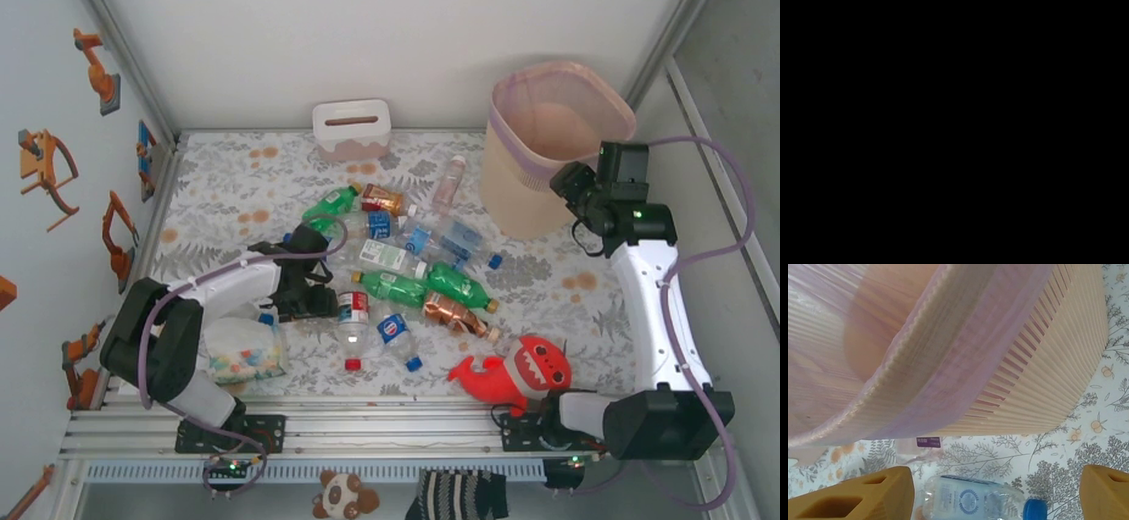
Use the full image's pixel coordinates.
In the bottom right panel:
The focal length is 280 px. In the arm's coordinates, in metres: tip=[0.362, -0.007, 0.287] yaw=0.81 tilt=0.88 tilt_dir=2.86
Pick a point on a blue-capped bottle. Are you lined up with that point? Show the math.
Blue-capped bottle: pixel (974, 501)
Going straight down, the gripper lands at: (1111, 466)
Error right in the picture ≈ -0.150 m
Error up in the picture ≈ -0.039 m
Picture right, in the arm's axes = (cos(yaw), sin(yaw)) = (cos(0.81), sin(0.81)) = (0.689, 0.724)
Picture up, in the arm's axes = (-sin(yaw), cos(yaw)) = (-0.724, 0.689)
Move = error right × picture right + error up × picture up = -0.150 × (0.689, 0.724) + (-0.039) × (-0.724, 0.689) = (-0.075, -0.135) m
New position = tip + move = (0.362, -0.007) + (-0.075, -0.135) = (0.287, -0.142) m
Length of the move = √((-0.075)² + (-0.135)²) = 0.154 m
Lined up (within 0.02 m)? 0.154 ≥ 0.02, so no
